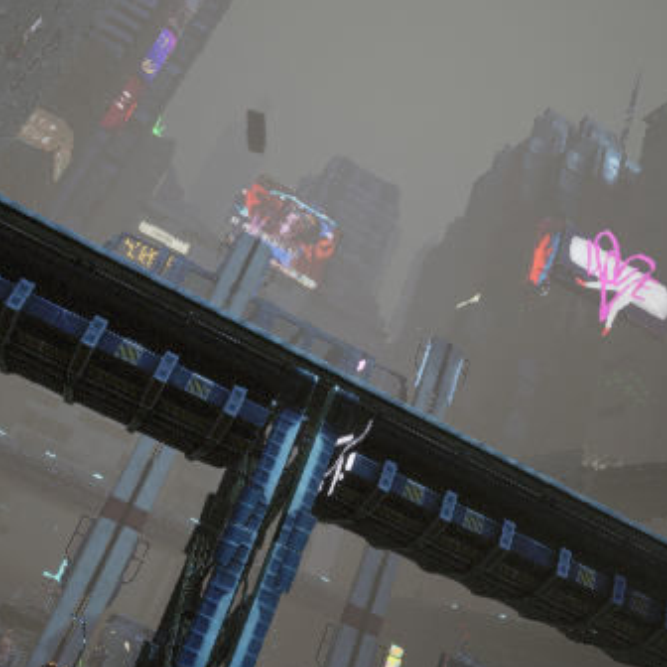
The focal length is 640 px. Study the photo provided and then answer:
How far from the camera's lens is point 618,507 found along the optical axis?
4577cm

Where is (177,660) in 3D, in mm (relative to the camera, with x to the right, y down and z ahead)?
(-2454, 5054, 9695)

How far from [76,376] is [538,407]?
76.4 metres

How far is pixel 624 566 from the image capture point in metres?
13.3

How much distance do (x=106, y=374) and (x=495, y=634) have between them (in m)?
43.8

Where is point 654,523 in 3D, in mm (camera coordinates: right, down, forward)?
(27295, 16371, 57692)

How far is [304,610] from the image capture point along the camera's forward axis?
7495cm

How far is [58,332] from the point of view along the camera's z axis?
34.5 ft

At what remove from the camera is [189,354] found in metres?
11.0

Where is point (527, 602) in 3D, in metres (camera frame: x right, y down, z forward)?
(3.79, 5.38, 13.14)

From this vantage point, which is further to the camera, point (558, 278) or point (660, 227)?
point (660, 227)

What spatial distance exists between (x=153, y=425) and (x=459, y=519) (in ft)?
19.7

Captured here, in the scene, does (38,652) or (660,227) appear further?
(660,227)

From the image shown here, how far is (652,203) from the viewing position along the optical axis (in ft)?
263

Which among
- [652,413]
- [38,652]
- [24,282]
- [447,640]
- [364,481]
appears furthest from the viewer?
[652,413]

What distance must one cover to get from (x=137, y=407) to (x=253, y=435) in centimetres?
212

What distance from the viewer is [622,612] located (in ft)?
43.8

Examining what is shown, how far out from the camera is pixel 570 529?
1287cm

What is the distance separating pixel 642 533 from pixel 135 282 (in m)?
11.0

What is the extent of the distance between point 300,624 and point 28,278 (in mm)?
72381

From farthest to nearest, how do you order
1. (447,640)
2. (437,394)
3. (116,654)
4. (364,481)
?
(447,640) > (437,394) > (116,654) > (364,481)

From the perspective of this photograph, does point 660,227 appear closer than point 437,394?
No

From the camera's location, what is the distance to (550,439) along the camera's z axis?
7787 centimetres
